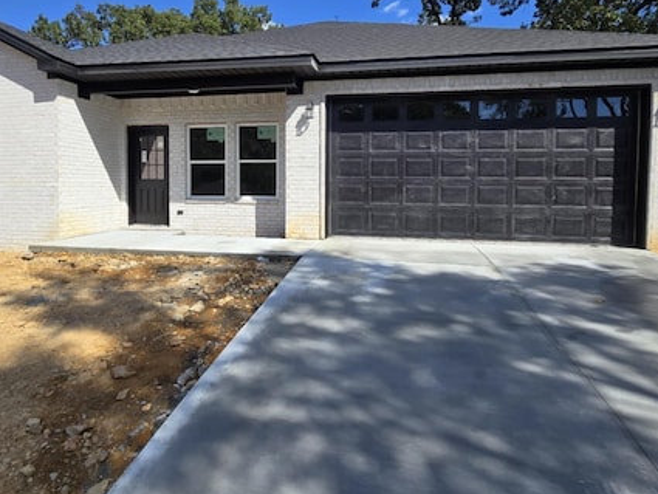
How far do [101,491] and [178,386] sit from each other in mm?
892

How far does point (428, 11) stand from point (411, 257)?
56.1 feet

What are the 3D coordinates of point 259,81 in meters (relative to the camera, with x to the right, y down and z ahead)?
(-1.25, -3.00, 7.43)

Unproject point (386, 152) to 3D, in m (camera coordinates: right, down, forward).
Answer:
(1.04, -1.75, 7.70)

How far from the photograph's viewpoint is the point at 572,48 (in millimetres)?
6489

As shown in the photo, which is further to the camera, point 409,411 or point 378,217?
point 378,217

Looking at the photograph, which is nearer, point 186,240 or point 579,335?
point 579,335

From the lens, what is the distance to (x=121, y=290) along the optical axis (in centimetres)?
514

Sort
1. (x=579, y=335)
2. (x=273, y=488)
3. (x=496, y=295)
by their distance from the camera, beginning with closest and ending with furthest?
(x=273, y=488), (x=579, y=335), (x=496, y=295)

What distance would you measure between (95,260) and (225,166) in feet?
10.3

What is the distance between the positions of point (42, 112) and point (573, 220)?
9.58m

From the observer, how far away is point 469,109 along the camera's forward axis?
24.2 ft

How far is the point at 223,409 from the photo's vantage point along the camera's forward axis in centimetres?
248

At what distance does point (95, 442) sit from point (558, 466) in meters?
2.39

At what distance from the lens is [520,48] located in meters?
6.74

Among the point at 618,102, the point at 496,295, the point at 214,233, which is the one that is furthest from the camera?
the point at 214,233

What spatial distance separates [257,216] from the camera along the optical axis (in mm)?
8706

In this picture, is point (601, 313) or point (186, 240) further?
point (186, 240)

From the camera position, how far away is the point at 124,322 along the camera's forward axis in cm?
412

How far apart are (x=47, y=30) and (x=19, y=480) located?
39231mm

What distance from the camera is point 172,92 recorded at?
26.0ft

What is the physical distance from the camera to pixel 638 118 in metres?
6.86

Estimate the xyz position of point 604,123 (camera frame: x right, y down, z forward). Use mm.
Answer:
(4557, -2077, 7007)
